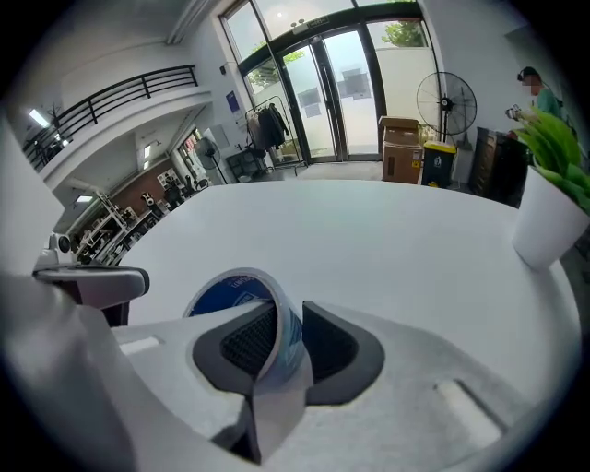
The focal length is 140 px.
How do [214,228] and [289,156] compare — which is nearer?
[214,228]

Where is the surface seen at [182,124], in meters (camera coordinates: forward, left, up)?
(3.376, 3.851, 3.820)

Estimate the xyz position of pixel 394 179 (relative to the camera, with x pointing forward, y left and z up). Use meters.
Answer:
(1.542, -1.365, 0.720)

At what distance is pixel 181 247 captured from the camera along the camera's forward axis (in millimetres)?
274

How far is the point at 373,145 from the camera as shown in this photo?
2.02 meters

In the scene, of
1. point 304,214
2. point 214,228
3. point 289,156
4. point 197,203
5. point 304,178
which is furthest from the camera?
point 289,156

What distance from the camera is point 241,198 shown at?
0.37 m

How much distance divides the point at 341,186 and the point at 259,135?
116.65 inches

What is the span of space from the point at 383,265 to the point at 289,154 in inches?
141.50

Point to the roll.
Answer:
(226, 298)

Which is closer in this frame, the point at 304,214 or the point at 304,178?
the point at 304,214

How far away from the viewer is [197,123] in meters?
3.24

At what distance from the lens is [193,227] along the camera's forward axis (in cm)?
33.4

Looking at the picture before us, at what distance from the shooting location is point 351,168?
7.259 feet

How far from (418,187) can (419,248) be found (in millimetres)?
147

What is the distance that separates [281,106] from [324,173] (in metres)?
1.66

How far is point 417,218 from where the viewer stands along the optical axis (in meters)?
0.15

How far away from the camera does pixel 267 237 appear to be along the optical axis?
211 mm
